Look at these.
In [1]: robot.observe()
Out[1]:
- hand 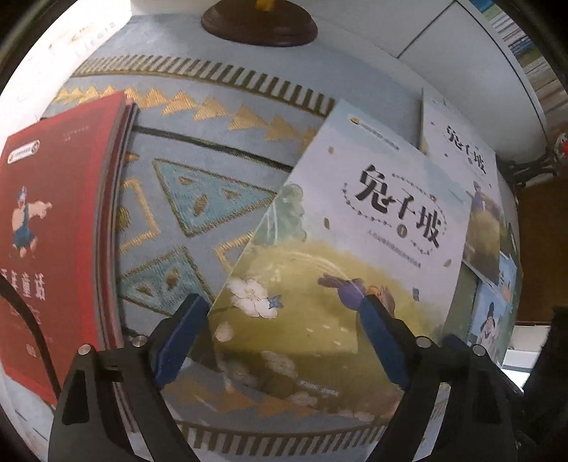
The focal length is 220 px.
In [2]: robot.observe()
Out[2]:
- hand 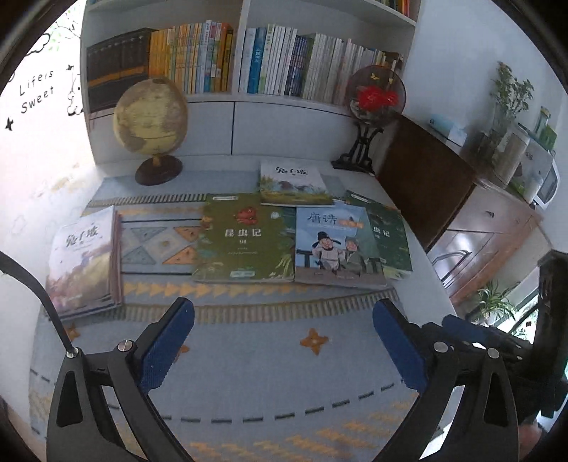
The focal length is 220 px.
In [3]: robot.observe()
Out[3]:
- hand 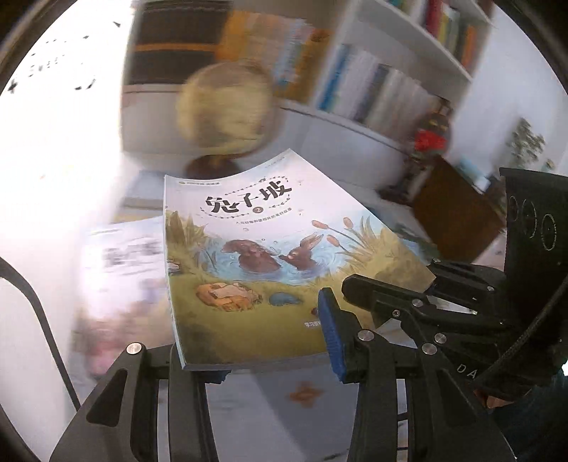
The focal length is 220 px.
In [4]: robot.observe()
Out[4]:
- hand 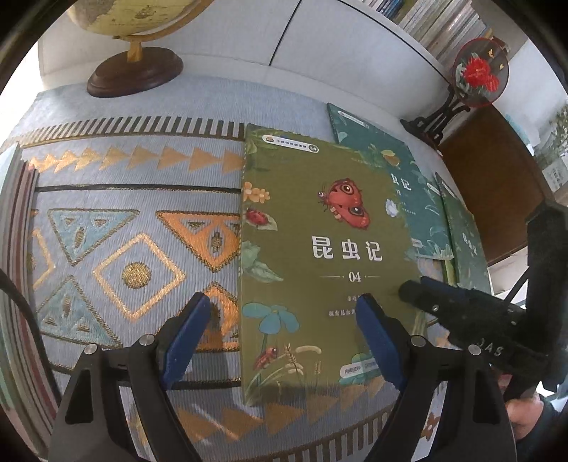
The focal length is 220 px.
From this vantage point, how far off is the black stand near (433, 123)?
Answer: 38.1 cm
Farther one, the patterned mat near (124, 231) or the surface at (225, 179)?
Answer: the surface at (225, 179)
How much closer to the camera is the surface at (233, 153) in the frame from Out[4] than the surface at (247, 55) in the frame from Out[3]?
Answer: 21.4 cm
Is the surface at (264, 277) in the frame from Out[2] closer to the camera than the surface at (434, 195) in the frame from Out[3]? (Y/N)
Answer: Y
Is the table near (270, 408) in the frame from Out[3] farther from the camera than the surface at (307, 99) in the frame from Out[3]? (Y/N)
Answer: N
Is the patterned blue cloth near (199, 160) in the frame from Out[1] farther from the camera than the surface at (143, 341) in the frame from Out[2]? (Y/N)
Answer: Y
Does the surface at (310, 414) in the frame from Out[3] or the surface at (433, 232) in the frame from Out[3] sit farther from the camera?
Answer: the surface at (433, 232) in the frame from Out[3]
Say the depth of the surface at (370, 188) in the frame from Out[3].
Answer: 69.0 cm
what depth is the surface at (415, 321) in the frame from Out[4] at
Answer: 15.3 cm
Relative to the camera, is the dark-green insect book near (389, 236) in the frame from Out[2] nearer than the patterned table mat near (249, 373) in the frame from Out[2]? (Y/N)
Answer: N
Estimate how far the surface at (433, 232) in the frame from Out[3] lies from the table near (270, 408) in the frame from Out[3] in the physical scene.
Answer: 72.4 cm
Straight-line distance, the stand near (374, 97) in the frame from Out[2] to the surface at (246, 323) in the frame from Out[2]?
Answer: 63.9 cm
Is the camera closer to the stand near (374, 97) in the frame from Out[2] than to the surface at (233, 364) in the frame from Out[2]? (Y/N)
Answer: N
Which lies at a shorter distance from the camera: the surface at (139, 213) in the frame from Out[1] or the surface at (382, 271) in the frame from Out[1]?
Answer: the surface at (139, 213) in the frame from Out[1]
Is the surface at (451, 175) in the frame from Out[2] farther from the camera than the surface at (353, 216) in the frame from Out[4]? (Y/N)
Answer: Y
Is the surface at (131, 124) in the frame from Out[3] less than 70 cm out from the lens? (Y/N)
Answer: Y
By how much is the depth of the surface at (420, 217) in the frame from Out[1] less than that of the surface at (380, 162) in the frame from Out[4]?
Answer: 10.0 cm
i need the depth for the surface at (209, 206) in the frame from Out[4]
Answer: 14.3 cm
